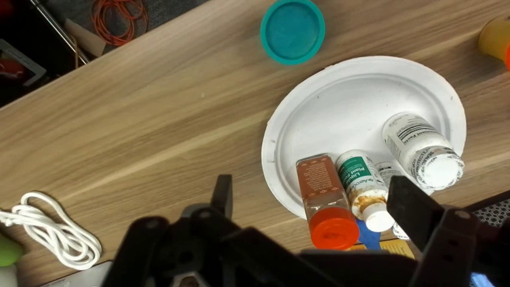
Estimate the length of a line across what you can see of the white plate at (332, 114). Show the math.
Actual size ~ 20.5 cm
Edge pixels: (262, 164), (452, 87)
Apparent size = sqrt((452 - 262)**2 + (164 - 87)**2) = 205 px
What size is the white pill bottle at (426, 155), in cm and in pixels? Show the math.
Actual size ~ 8.9 cm
Edge pixels: (389, 118), (454, 183)
Apparent size = sqrt((454 - 389)**2 + (183 - 118)**2) = 92 px
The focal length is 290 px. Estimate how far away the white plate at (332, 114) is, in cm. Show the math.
Distance from the camera = focal length * actual size / apparent size = 290 * 20.5 / 205 = 29.0 cm
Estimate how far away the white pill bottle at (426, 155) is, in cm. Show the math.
Distance from the camera = focal length * actual size / apparent size = 290 * 8.9 / 92 = 28.1 cm
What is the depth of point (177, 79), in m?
0.30
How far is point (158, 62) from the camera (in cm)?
29.6
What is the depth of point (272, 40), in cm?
22.6
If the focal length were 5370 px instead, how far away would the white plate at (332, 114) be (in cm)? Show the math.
Distance from the camera = focal length * actual size / apparent size = 5370 * 20.5 / 205 = 537.0 cm
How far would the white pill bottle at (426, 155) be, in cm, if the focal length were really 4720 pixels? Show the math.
Distance from the camera = focal length * actual size / apparent size = 4720 * 8.9 / 92 = 456.6 cm
